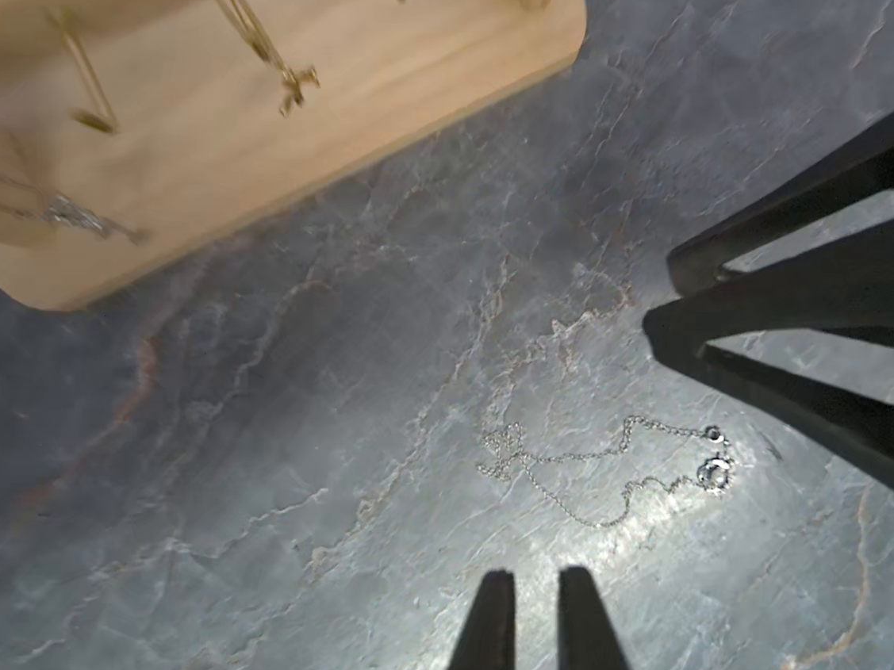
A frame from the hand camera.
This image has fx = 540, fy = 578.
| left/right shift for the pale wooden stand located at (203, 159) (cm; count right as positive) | -12 |
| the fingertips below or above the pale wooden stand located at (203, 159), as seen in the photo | below |
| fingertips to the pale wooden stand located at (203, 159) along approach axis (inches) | 6 |
